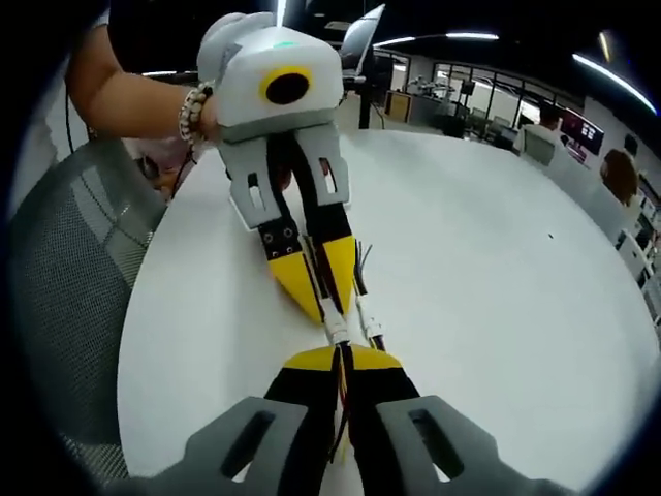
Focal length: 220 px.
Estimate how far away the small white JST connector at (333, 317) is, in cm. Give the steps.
Real size ≈ 3.0 cm
Opposite edges: (329, 298), (339, 342)
Apparent size = √((339 - 329)² + (342 - 298)²) = 45 px
Depth = focal length × real size / apparent size = 220 × 3.0 / 45 = 14.7 cm
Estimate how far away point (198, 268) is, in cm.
18.0
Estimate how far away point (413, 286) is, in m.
0.176
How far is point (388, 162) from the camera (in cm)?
36.8
